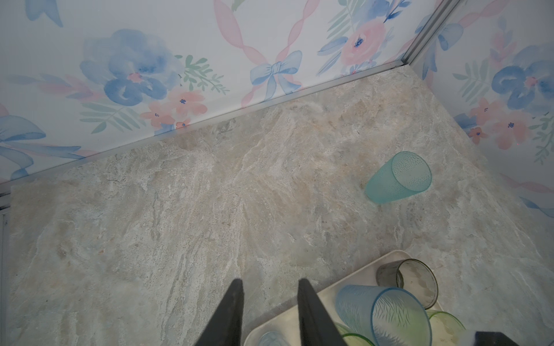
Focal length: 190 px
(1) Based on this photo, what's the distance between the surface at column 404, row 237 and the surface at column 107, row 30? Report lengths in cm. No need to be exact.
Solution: About 67 cm apart.
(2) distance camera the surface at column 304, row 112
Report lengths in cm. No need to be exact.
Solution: Close to 55 cm.
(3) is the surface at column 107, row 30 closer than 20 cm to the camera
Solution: Nope.
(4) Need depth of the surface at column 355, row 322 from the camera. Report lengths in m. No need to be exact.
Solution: Around 0.29 m.
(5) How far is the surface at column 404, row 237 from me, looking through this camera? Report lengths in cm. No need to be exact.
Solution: It's 44 cm away.
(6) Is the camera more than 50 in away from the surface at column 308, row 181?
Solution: Nope.
